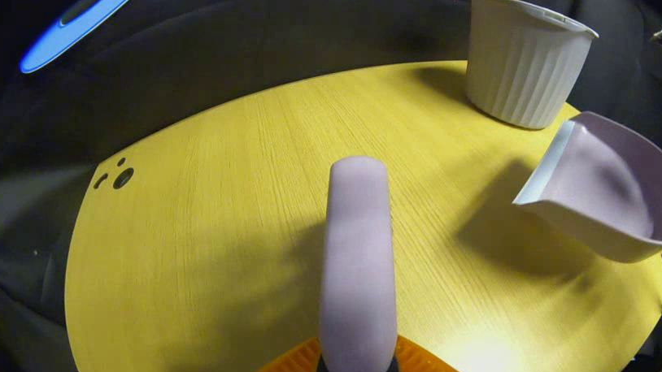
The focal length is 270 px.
Assess if the garbage bin at column 525, row 59 is at a larger distance from the camera than the spot at column 369, row 361. (Y/N)
=> Y
What's the distance from my viewpoint to the spot at column 351, row 63? Use a full sentence.
=> Measured from the camera, the spot at column 351, row 63 is 46.9 centimetres away.
How far away does the spot at column 211, row 114 sit from the point where this was shot? Use a full sentence.
=> Judging by eye, the spot at column 211, row 114 is 43.9 centimetres from the camera.
Measure the straight-line distance from the spot at column 376, row 58 to the garbage bin at column 525, row 59. Use a full sentence.
=> The segment joining the spot at column 376, row 58 and the garbage bin at column 525, row 59 has a length of 29.5 centimetres.
I need the actual distance from the spot at column 369, row 361 to the spot at column 351, row 63, not the on-screen one. Use a full sentence.
=> The estimated distance from the spot at column 351, row 63 to the spot at column 369, row 361 is 52.9 centimetres.
Okay, the spot at column 448, row 277 versus the spot at column 376, row 58: which one's closer to the camera? Use a full sentence.
=> Of the spot at column 448, row 277 and the spot at column 376, row 58, the shallower in depth is the spot at column 448, row 277.
Please tell me the depth of the spot at column 446, row 80 as seen from the camera. Use a full sentence.
=> The depth of the spot at column 446, row 80 is 45.6 centimetres.
